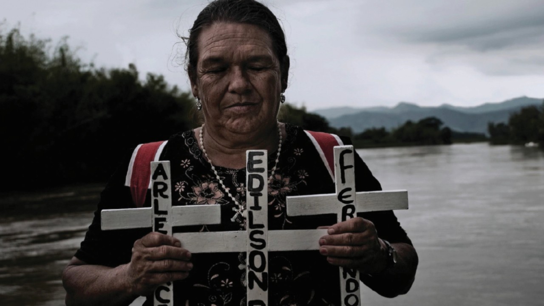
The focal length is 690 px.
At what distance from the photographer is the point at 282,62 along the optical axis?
2412mm

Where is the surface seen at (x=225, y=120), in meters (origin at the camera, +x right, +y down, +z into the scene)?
(-0.16, -0.11, 2.29)

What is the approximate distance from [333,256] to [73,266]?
0.92m

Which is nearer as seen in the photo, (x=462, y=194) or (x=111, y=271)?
(x=111, y=271)

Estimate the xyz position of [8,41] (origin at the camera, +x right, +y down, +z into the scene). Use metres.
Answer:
(-11.80, -4.97, 30.97)

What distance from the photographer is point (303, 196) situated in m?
2.08

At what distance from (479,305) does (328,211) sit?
5.00 metres

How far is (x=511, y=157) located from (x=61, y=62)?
25809mm

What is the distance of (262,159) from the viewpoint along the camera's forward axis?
2049 mm

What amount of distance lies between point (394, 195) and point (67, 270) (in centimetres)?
114

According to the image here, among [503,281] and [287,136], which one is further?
[503,281]

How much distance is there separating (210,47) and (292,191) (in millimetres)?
545

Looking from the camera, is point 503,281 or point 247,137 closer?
point 247,137

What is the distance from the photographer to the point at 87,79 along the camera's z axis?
36219mm

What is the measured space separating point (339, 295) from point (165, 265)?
589 mm

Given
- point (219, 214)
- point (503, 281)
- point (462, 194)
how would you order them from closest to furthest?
point (219, 214), point (503, 281), point (462, 194)

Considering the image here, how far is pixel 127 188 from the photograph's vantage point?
90.9 inches

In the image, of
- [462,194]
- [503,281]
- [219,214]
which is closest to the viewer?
[219,214]

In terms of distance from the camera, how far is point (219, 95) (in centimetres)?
226

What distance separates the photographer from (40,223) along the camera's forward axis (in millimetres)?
13945

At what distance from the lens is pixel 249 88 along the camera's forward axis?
2.21 m

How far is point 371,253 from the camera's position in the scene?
6.73 feet

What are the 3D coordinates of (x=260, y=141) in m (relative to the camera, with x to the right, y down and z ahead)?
(-0.04, -0.04, 2.36)
